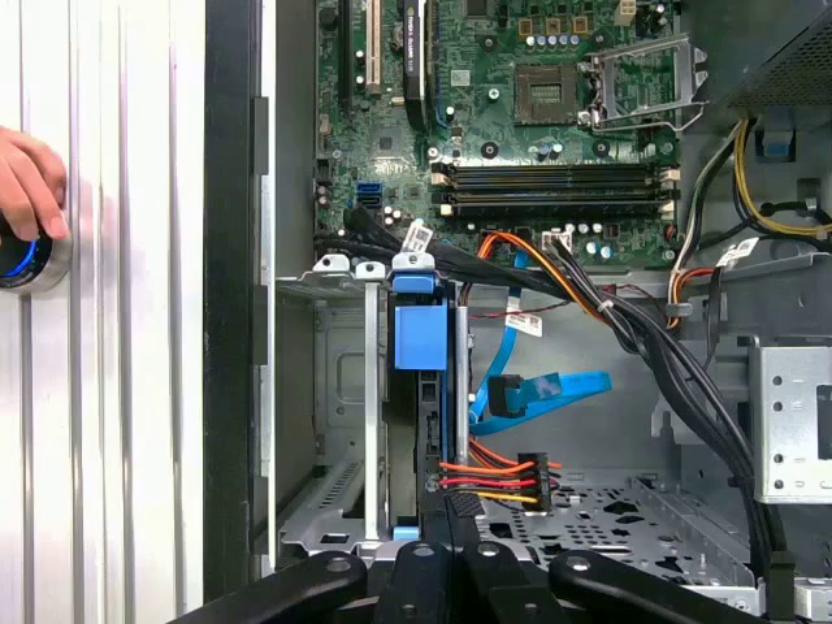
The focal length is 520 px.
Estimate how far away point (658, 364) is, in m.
0.258
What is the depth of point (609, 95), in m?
0.339
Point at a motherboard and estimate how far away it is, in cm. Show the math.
Pixel: (455, 103)
Edge pixels: (317, 135), (675, 135)
Apparent span = 675 - 317 = 358 px
Actual span ≈ 24.1 cm
Depth = focal length * actual span / apparent span = 520 * 24.1 / 358 = 35.0 cm
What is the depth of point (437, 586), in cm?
10.1
